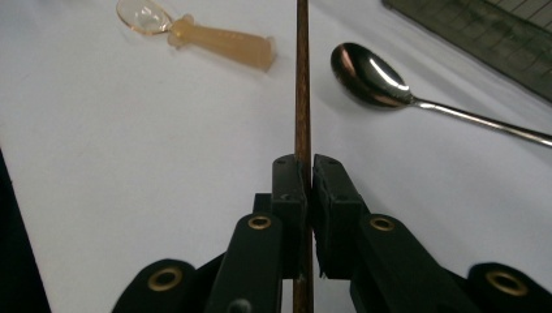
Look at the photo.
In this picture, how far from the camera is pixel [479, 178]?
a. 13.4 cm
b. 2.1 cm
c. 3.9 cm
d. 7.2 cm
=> a
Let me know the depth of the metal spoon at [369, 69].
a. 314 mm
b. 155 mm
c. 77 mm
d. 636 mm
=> b
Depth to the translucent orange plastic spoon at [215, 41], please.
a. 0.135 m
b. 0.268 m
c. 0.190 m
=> c
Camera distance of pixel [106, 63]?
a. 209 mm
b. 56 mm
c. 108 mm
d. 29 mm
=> a
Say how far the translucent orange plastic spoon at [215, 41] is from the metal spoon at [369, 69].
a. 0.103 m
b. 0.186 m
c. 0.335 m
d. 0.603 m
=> a
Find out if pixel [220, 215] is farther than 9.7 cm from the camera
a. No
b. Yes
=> b
